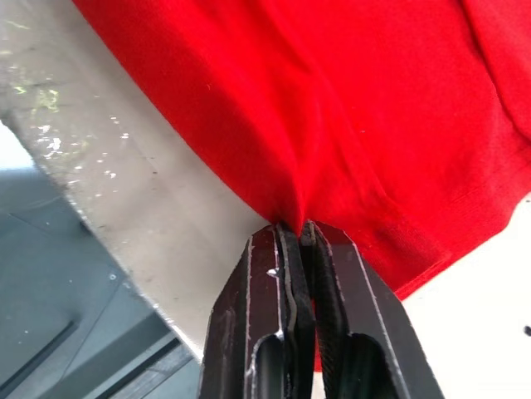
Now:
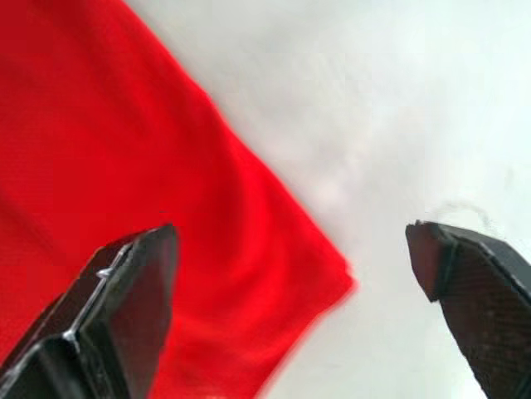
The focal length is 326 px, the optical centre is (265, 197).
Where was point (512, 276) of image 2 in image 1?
on the gripper
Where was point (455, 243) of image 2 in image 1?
on the gripper
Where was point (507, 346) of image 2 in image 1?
on the gripper
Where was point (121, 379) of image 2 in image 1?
on the gripper
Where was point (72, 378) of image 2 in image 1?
on the gripper
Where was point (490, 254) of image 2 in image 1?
on the gripper
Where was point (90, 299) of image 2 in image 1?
on the gripper
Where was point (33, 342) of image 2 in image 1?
on the gripper
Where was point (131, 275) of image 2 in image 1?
on the gripper
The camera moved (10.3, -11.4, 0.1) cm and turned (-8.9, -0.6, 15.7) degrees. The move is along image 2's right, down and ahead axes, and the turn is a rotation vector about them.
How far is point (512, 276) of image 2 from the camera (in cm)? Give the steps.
Same point in image 1: it moves with the camera, so can't triangulate
Depth by eye: about 6.4 cm
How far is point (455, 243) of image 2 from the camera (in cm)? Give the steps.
Same point in image 1: it moves with the camera, so can't triangulate
Depth by eye: about 7.9 cm
